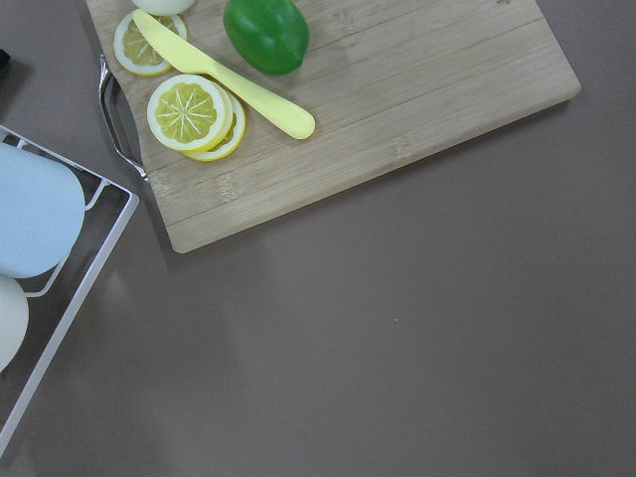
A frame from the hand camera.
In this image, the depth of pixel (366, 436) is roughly 330 mm.
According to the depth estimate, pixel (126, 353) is 347 mm from the camera.
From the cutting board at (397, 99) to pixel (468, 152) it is 68 mm.
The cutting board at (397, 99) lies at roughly 350 mm from the camera.
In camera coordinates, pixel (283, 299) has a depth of 347 mm.
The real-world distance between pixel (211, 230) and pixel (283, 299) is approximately 75 mm.
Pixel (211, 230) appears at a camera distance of 343 mm.
